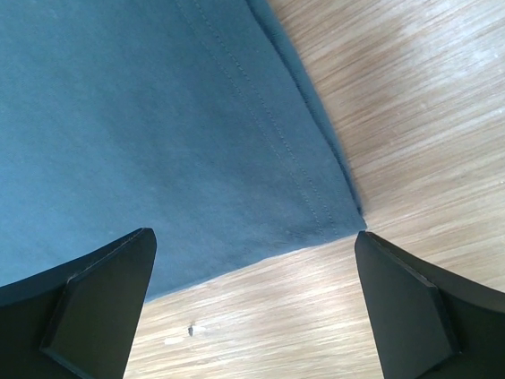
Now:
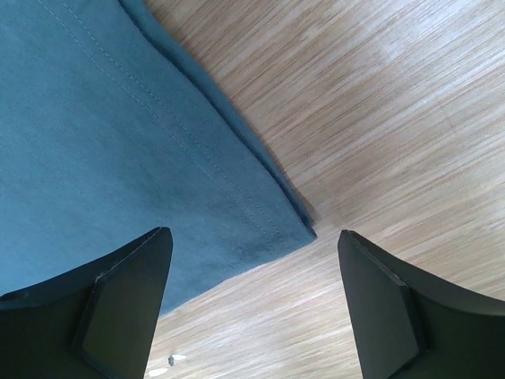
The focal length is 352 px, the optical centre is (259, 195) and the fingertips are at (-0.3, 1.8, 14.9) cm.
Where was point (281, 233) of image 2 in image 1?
[333, 219]
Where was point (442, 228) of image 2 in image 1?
[486, 234]
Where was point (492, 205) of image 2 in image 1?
out of view
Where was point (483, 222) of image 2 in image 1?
out of view
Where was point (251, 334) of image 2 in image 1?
[275, 314]
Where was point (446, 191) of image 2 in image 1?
[498, 199]
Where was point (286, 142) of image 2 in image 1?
[358, 133]
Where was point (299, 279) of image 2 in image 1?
[336, 267]
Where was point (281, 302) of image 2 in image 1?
[312, 286]
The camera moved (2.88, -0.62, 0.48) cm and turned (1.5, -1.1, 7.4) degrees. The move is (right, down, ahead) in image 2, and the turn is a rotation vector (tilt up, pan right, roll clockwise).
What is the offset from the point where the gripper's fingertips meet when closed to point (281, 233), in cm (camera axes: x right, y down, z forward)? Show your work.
Same point in image 1: (333, 219)
Lens distortion: small
With the camera's turn undone = (333, 219) rotated by (-1.5, 1.1, -7.4) degrees = (343, 218)
Parallax in x = 343 - 281 = 62 px
Pixels from centre = 343 - 259 = 84 px
Depth = (focal length * move right - pixels from centre * move ahead) / parallax = (352 * 2.88 - 84 * 0.48) / 62 = (1013.76 - 40.32) / 62 = 973.44 / 62 = 15.7 cm
Right of the camera = (x - centre x) * depth / focal length = (281 - 259) * 15.7 / 352 = 1.0 cm
Down from the camera = (y - centre y) * depth / focal length = (233 - 195) * 15.7 / 352 = 1.7 cm
From the fingertips = (right, down, depth) - fingertips = (1.0, 1.7, 15.7) - (-0.3, 1.8, 14.9) = (1.3, -0.1, 0.8) cm
Between the fingers? maybe
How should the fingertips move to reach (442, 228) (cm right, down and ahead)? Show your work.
Same point in image 1: (486, 234)
Lens distortion: small
With the camera's turn undone = (486, 234) rotated by (-1.5, 1.1, -7.4) degrees = (500, 213)
Parallax in x = 500 - 442 = 58 px
Pixels from centre = 500 - 259 = 241 px
Depth = (focal length * move right - pixels from centre * move ahead) / parallax = (352 * 2.88 - 241 * 0.48) / 58 = (1013.76 - 115.68) / 58 = 898.08 / 58 = 15.5 cm
Right of the camera = (x - centre x) * depth / focal length = (442 - 259) * 15.5 / 352 = 8.1 cm
Down from the camera = (y - centre y) * depth / focal length = (228 - 195) * 15.5 / 352 = 1.5 cm
From the fingertips = (right, down, depth) - fingertips = (8.1, 1.5, 15.5) - (-0.3, 1.8, 14.9) = (8.4, -0.3, 0.6) cm
Between the fingers? no
